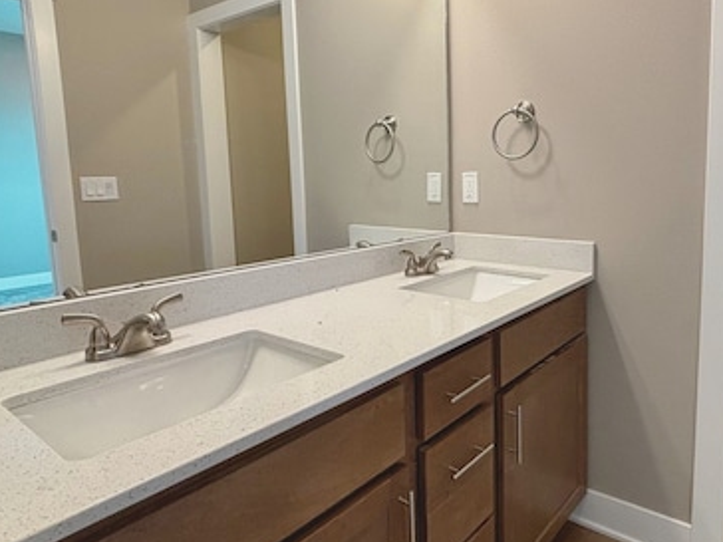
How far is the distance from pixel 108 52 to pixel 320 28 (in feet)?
2.02

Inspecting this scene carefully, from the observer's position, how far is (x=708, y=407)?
4.42 feet

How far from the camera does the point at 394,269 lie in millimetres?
1729

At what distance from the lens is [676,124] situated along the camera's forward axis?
1.30 m

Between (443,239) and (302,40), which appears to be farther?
(443,239)

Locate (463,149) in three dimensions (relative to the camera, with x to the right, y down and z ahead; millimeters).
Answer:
(382, -442, 1812)

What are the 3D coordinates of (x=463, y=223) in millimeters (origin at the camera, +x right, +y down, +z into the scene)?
(393, -181, 1877)

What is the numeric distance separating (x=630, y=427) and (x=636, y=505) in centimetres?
25

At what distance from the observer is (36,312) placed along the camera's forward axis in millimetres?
1055

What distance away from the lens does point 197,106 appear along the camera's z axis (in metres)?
1.27

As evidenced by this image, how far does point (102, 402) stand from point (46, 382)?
0.09m

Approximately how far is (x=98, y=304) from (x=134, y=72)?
1.59 feet

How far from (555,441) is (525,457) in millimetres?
185

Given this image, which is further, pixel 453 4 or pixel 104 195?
pixel 453 4

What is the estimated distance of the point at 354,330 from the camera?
112 centimetres

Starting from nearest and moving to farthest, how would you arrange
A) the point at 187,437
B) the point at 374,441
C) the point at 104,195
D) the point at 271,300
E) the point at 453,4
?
the point at 187,437 < the point at 374,441 < the point at 104,195 < the point at 271,300 < the point at 453,4

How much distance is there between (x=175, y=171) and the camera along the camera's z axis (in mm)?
1245

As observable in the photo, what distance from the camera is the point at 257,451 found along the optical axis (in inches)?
29.6

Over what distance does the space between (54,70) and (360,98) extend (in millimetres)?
858

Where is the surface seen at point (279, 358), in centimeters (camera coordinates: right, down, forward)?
(-15, 17, 112)

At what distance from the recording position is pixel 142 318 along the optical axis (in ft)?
3.52

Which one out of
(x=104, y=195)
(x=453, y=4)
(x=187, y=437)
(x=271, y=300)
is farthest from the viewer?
(x=453, y=4)
